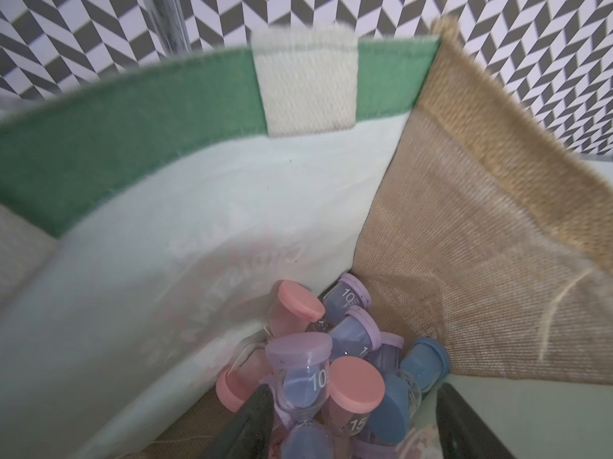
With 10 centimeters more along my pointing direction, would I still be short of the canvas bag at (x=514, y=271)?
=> no
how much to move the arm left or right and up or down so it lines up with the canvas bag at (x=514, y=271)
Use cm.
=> 9.5 centimeters right, 1.1 centimeters up
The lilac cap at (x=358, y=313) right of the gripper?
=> yes
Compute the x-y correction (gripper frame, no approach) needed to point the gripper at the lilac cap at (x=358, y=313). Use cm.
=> 1.9 centimeters right, 7.8 centimeters down
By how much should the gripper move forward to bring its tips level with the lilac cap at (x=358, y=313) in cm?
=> 12.5 centimeters
